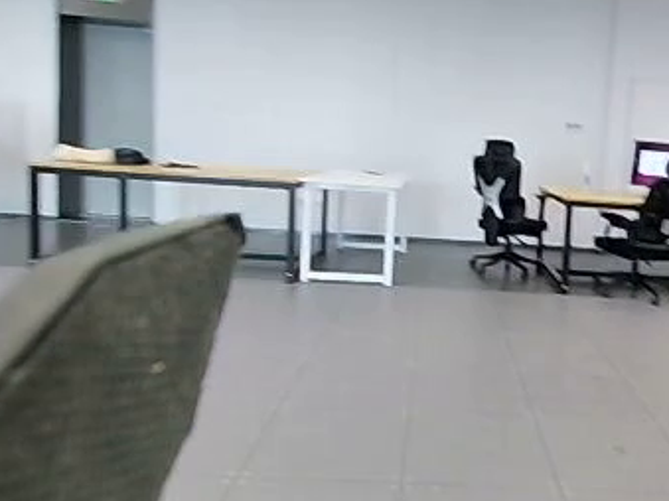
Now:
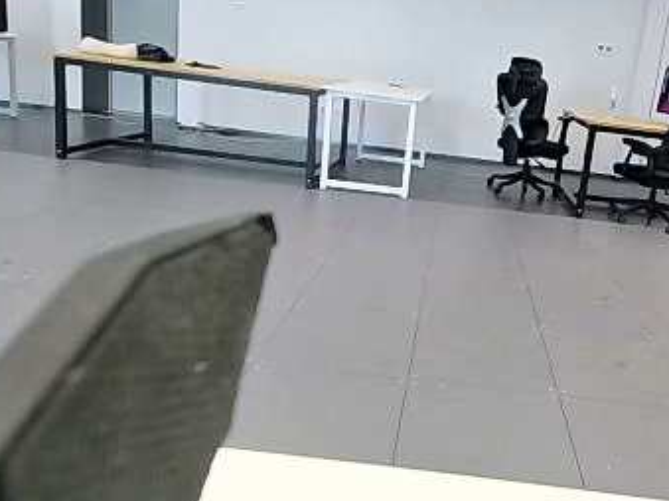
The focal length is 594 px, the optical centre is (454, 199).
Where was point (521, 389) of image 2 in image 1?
[519, 484]
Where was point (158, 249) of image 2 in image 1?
on the gripper
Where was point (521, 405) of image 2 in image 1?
out of view
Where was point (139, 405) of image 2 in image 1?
on the gripper
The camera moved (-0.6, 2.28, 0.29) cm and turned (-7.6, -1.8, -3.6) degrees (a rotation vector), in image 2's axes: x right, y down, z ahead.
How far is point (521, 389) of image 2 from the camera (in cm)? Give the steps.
Match in image 1: (519, 484)
Lens distortion: small
With the camera's turn undone = (519, 484) rotated by (7.6, 1.8, 3.6) degrees = (519, 397)
Shift in y = 397 - 389 = 8 px, too small to triangulate
Depth ≈ 180.7 cm
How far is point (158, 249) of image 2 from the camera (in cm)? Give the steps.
Match in image 1: it moves with the camera, so can't triangulate
Depth ≈ 7.0 cm
